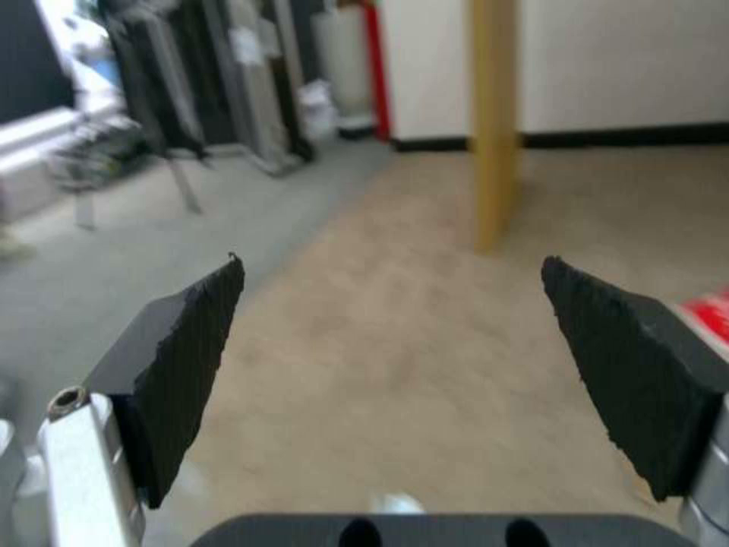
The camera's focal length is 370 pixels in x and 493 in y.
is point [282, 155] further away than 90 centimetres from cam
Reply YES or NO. YES.
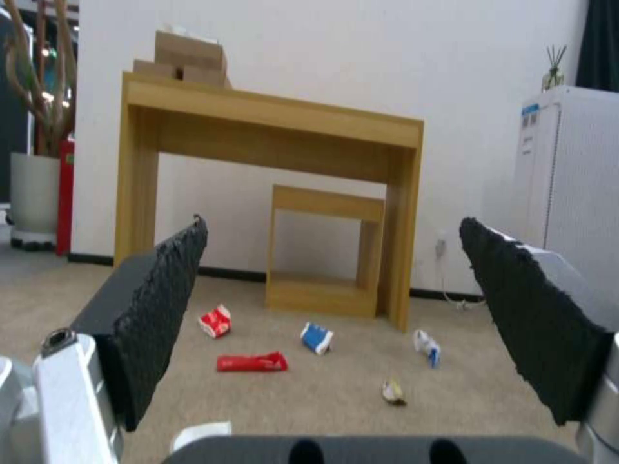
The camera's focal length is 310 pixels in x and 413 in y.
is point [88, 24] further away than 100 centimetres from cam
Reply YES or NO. YES.
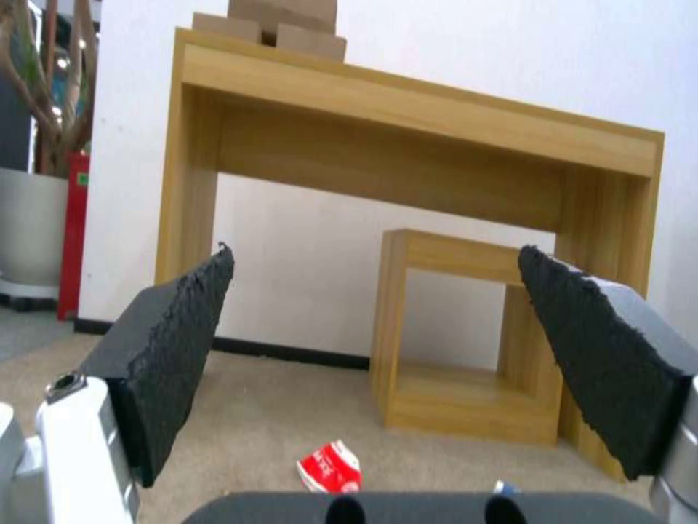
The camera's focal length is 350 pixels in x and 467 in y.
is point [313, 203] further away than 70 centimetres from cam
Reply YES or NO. YES.
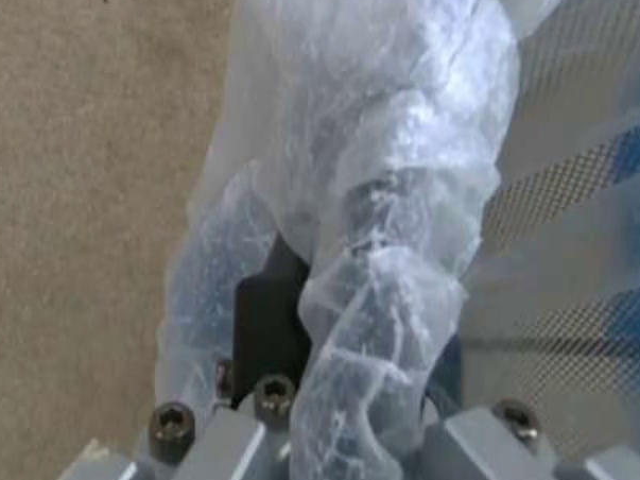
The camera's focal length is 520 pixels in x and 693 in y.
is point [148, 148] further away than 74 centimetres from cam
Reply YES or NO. NO.
